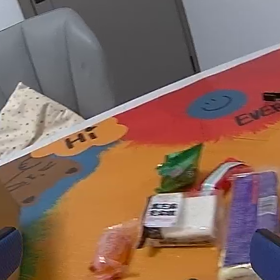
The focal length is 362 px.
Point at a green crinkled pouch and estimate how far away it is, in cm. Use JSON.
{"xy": [181, 166], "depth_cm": 36.5}
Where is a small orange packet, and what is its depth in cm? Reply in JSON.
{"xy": [114, 255], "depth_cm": 31.0}
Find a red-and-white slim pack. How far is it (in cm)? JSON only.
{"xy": [222, 174], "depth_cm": 35.9}
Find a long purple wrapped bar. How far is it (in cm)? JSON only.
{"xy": [248, 221], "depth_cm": 28.2}
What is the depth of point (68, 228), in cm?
39.2
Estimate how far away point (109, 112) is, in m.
0.632
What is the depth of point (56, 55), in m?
1.098
